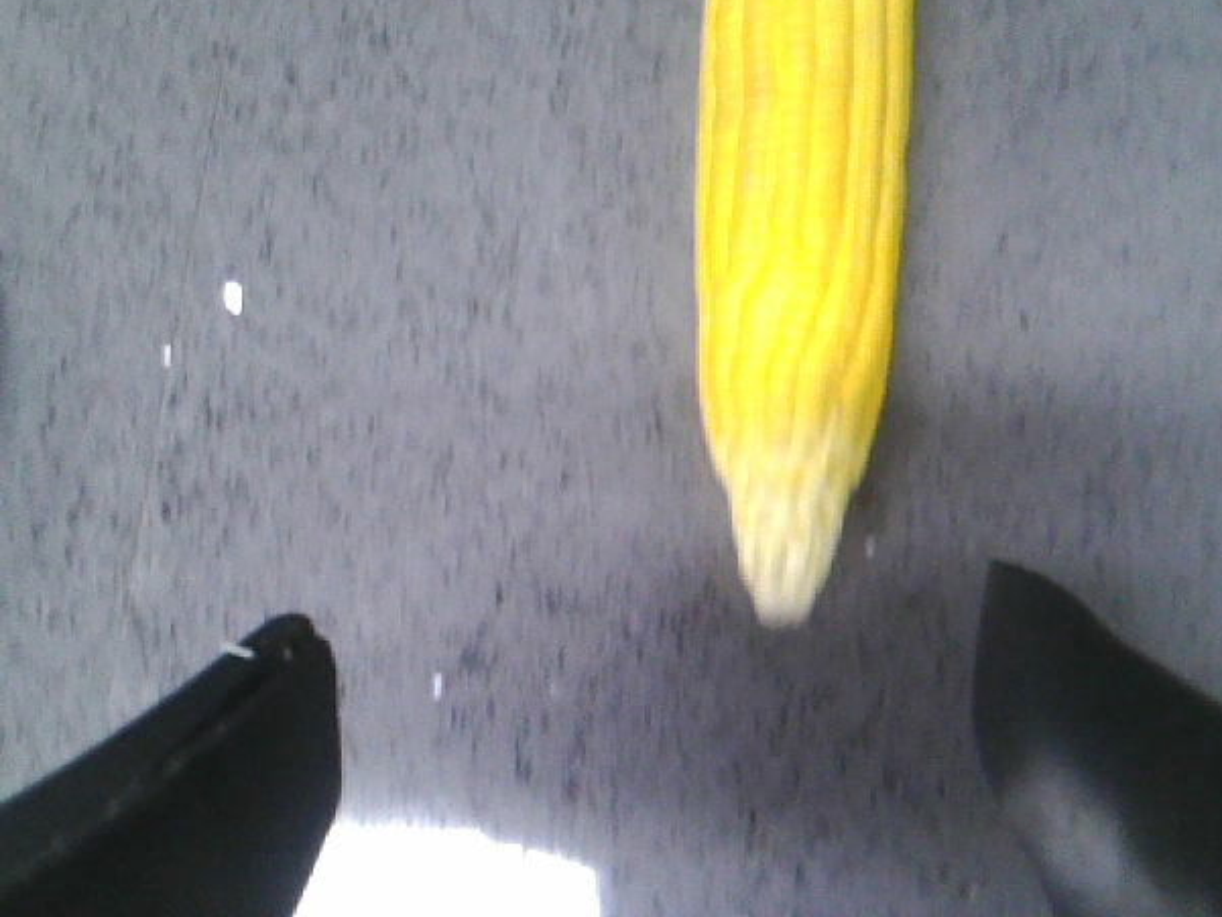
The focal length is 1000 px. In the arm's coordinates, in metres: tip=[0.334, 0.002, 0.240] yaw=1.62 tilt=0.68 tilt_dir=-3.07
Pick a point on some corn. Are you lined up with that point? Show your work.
Corn: at (806, 47)
Going straight down, the gripper lands at: (678, 708)
Offset right in the image ~ 0.033 m
Offset up in the image ~ 0.142 m
Image right, in the arm's axes = (cos(yaw), sin(yaw)) = (cos(1.62), sin(1.62)) = (-0.049, 0.999)
Image up, in the arm's axes = (-sin(yaw), cos(yaw)) = (-0.999, -0.049)
Move = offset right * image right + offset up * image up = 0.033 * (-0.049, 0.999) + 0.142 * (-0.999, -0.049) = (-0.143, 0.026) m
Goal = tip + move = (0.334, 0.002) + (-0.143, 0.026) = (0.191, 0.028) m
Length of the move = sqrt((-0.143)**2 + 0.026**2) = 0.145 m
Lined up (within 0.02 m)? 0.145 >= 0.02, so no
